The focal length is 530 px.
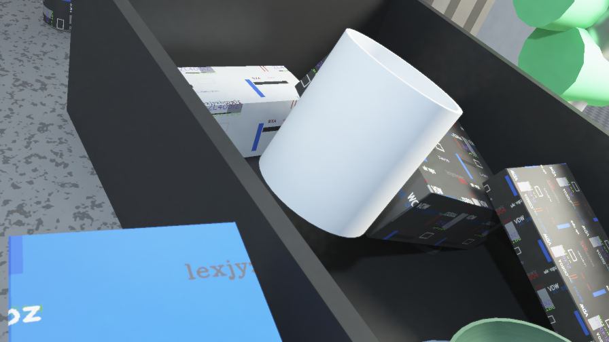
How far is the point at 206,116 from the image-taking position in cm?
31.5

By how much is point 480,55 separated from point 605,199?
0.201 meters

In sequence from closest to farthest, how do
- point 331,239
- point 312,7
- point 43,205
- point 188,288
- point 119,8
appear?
point 188,288 → point 119,8 → point 43,205 → point 331,239 → point 312,7

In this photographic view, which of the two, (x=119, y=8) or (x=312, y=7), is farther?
(x=312, y=7)

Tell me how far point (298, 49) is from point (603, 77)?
1.278 feet

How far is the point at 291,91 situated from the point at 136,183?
22.4 centimetres

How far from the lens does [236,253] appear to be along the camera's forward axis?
0.233 m

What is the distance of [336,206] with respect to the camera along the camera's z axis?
330mm

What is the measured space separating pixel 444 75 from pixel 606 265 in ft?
0.914

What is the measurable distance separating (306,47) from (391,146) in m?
0.376

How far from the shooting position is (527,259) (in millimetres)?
452

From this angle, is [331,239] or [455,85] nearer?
[331,239]

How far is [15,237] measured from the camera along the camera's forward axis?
20.4cm

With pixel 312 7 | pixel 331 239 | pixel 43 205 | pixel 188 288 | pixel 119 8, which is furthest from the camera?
pixel 312 7

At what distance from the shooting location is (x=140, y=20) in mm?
384

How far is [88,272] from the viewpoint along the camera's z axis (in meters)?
0.202

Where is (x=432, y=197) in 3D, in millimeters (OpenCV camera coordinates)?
(96, 20, 398)

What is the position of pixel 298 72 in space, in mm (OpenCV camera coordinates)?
(-8, -127, 679)

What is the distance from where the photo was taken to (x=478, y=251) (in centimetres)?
57.7

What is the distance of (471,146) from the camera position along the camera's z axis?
1.888 feet

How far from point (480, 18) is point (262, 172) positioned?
0.903m

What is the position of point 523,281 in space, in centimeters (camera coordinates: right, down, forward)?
(23.1, 11.7, 56.1)

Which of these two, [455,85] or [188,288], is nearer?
[188,288]
